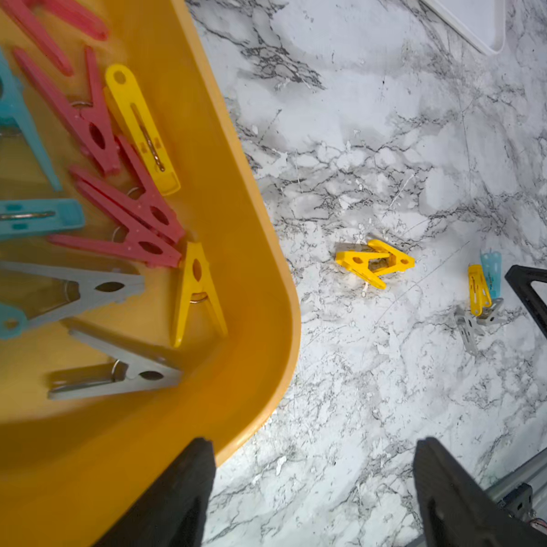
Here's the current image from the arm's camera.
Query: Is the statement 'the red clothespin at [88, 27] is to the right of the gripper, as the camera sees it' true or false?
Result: False.
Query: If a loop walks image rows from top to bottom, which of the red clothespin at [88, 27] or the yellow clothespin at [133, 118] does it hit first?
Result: The red clothespin.
